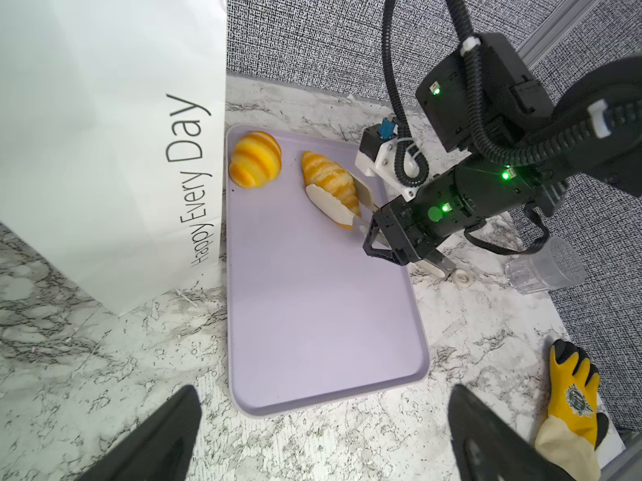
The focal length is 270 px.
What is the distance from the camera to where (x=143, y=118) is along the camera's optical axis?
13.2 cm

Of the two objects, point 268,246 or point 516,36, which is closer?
point 268,246

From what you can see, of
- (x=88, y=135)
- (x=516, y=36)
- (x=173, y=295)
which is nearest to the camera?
(x=88, y=135)

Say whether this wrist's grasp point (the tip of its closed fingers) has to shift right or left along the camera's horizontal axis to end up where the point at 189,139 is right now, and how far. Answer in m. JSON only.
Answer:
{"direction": "left", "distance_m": 0.074}

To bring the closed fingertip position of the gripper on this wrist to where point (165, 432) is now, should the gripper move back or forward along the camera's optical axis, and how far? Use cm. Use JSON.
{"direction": "back", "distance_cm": 1.9}

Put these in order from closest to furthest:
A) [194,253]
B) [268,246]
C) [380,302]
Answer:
[194,253], [268,246], [380,302]

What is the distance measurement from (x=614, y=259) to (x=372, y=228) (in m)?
0.53

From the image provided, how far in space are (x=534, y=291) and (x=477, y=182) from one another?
391mm

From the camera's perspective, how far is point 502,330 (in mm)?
459

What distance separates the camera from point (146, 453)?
6.7 centimetres

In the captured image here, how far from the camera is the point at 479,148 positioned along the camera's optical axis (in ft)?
0.69

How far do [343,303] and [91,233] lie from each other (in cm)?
28.1

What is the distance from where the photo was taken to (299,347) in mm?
324

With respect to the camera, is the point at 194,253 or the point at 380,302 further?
the point at 380,302

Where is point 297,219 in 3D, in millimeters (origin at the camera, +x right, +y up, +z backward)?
(-34, 28, -398)

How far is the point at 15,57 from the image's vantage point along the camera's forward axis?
3.50 inches

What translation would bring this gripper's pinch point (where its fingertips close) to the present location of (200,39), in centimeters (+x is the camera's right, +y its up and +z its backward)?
(-5.0, 13.2, -2.2)

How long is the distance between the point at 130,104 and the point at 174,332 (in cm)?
23.4

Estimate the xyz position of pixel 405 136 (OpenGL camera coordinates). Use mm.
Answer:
(89, 102, -285)

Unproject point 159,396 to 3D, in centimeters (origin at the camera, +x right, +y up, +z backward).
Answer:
(-15.9, -14.3, -26.1)

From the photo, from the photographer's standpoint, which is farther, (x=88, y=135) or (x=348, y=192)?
(x=348, y=192)

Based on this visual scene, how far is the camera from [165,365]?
273mm

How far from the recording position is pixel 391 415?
1.091ft

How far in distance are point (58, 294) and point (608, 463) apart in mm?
799

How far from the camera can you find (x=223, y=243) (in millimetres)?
347

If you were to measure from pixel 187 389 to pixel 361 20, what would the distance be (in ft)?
1.96

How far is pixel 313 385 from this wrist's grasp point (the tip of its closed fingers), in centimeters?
24.4
